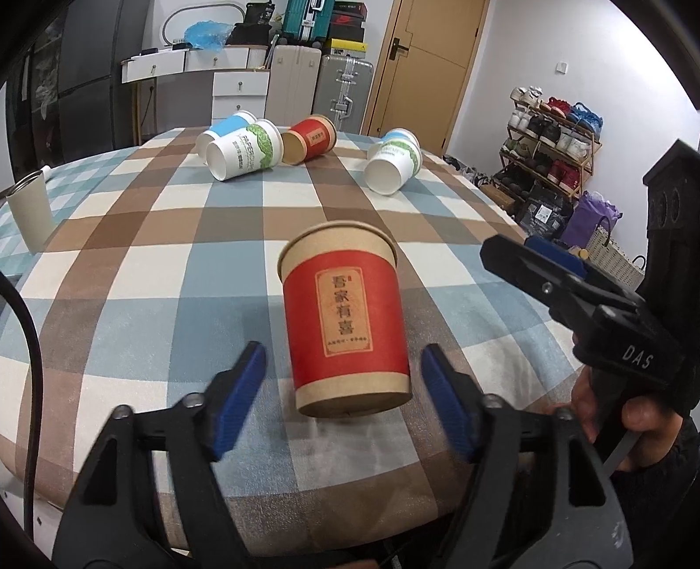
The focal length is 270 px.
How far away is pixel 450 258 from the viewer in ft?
0.90

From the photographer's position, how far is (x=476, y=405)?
73 millimetres

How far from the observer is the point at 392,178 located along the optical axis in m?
0.33

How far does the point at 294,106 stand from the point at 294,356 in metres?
1.82

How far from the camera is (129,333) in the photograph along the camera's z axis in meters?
0.13

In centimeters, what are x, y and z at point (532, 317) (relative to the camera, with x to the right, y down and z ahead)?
(19.1, 3.6, 23.5)

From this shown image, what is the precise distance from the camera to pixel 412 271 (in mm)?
243

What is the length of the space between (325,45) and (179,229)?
187.3 centimetres

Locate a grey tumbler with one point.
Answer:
(31, 210)

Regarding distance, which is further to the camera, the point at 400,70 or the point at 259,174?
the point at 400,70

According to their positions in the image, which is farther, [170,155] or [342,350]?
[170,155]

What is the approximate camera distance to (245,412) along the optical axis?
0.08m

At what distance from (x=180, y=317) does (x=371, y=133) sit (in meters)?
2.61

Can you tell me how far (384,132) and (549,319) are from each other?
8.466 feet

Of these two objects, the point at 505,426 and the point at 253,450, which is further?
the point at 253,450

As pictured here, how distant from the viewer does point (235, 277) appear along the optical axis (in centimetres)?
19.3

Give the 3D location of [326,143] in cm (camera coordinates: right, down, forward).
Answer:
(-3.7, -22.5, 39.0)

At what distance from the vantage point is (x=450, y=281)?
0.808 feet
